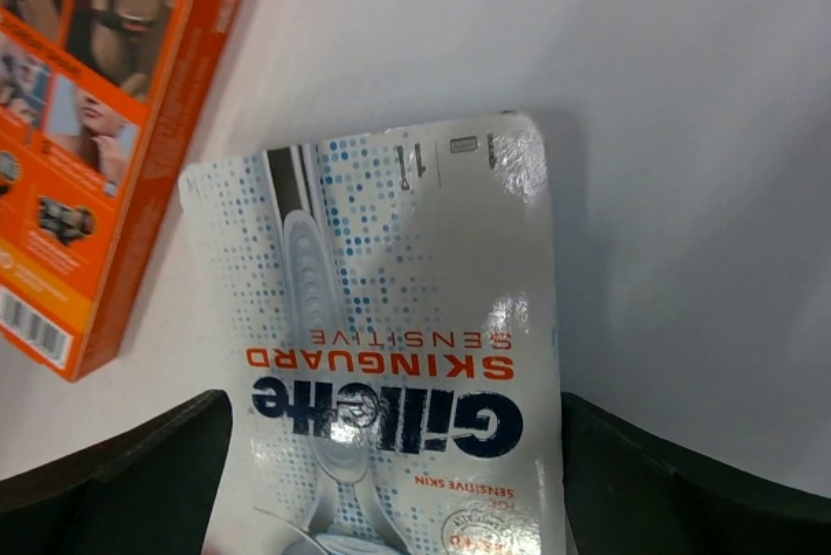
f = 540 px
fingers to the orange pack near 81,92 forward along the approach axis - 7 cm
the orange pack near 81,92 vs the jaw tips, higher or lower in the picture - higher
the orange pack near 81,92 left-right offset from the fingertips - left by 9 cm
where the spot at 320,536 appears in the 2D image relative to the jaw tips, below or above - below
